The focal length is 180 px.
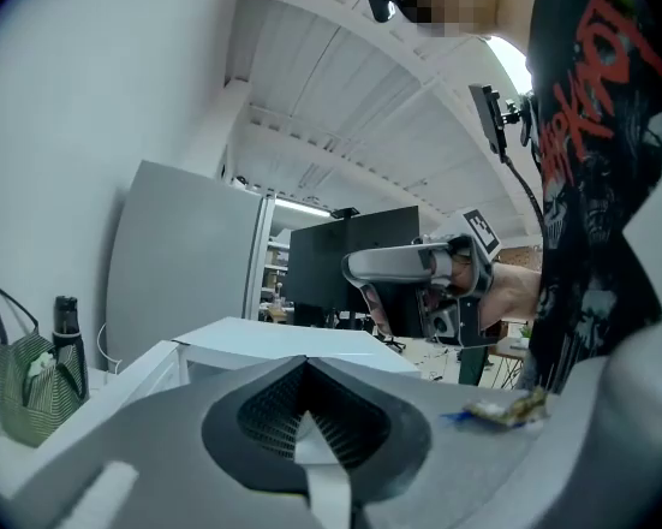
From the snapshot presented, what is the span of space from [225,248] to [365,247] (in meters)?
0.96

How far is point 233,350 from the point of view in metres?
0.28

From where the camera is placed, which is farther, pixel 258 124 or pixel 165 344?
pixel 258 124

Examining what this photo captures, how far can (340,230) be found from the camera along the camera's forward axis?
1.49 meters

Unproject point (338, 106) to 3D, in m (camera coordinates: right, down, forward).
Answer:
(0.090, -1.691, 1.577)

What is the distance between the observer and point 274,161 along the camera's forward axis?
8.547 ft

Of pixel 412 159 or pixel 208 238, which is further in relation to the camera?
pixel 412 159

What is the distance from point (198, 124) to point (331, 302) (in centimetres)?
179.8

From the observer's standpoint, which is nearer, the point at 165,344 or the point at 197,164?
the point at 165,344

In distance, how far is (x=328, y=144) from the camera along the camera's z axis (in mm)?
2198

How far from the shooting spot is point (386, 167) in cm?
251.8

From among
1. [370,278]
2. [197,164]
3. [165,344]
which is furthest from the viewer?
[197,164]

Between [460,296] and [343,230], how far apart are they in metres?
1.34

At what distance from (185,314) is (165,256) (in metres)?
0.21

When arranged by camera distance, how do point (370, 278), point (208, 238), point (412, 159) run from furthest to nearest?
1. point (412, 159)
2. point (208, 238)
3. point (370, 278)

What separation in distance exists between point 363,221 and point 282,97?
1.63m

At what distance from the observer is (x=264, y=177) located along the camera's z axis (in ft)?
10.12

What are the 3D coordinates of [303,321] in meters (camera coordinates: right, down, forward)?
(-0.346, 0.723, 2.211)

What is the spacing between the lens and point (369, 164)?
98.25 inches

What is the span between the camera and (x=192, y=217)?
543 millimetres

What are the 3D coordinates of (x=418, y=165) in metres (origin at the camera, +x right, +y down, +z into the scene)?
(1.288, -1.446, 2.324)

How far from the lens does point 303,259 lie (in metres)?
1.74

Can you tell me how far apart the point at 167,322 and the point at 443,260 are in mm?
766
